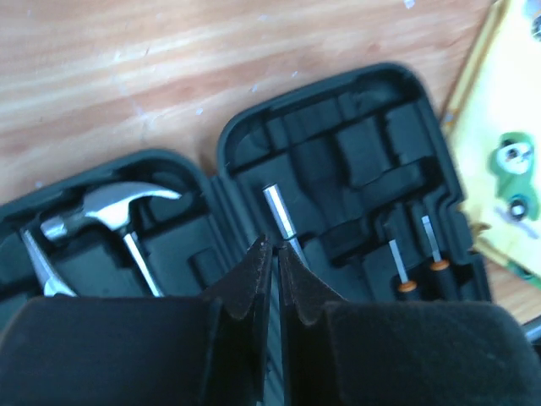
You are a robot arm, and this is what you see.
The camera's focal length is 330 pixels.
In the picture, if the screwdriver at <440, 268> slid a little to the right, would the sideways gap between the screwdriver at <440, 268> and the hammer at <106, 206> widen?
Yes.
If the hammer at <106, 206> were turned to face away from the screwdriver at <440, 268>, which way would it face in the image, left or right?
Left.
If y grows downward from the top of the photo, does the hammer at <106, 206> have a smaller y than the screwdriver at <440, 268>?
Yes.
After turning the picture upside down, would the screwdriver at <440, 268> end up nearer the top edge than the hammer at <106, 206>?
Yes.
